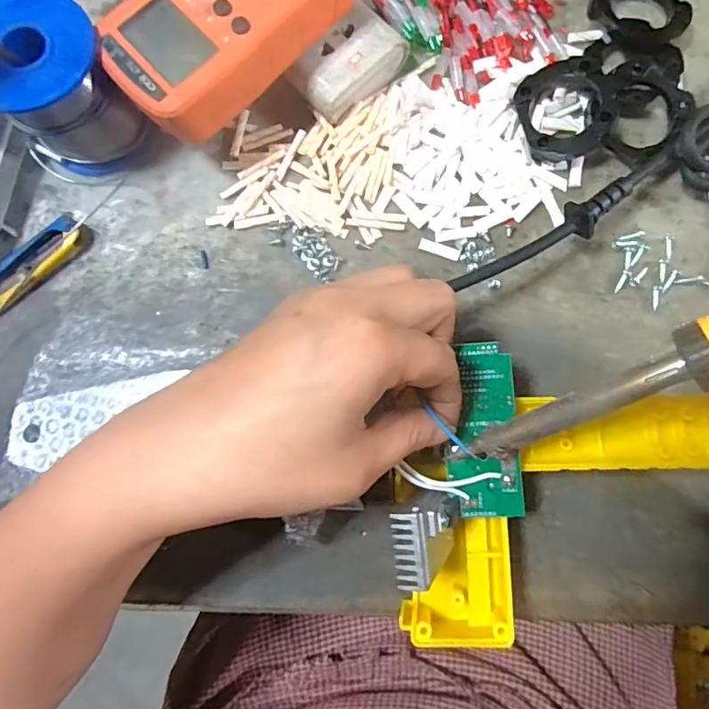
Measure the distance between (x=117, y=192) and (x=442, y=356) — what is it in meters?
0.22

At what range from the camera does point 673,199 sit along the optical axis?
0.26 m

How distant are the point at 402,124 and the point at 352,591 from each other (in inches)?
9.85

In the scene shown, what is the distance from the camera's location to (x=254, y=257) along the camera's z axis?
0.28 meters

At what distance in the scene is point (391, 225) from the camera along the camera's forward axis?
271 mm

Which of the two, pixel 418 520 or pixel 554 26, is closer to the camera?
pixel 418 520

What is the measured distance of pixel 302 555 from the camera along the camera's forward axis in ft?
0.84

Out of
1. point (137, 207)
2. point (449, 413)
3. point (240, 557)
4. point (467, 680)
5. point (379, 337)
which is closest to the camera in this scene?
point (379, 337)

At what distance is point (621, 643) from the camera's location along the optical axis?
0.41 m

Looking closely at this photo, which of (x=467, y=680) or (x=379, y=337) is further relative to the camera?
(x=467, y=680)

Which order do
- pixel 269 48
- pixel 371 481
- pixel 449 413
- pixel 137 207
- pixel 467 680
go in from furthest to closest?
pixel 467 680 > pixel 137 207 > pixel 269 48 > pixel 449 413 > pixel 371 481

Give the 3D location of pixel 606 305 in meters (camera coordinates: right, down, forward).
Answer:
(0.138, -0.028, 0.254)

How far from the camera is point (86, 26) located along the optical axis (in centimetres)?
23.8

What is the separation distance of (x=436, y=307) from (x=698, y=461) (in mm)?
142

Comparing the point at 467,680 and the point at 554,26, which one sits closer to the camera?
the point at 554,26

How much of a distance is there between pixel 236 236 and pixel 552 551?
9.26 inches

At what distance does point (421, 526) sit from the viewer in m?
0.20

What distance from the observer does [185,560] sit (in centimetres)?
26.1

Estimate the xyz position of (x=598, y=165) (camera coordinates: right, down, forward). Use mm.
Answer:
(143, -111, 264)

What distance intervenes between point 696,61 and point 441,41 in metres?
0.16

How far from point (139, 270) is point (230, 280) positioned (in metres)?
0.05

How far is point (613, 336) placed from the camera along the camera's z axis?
0.25 metres

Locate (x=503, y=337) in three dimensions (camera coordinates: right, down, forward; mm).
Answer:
(82, -10, 259)
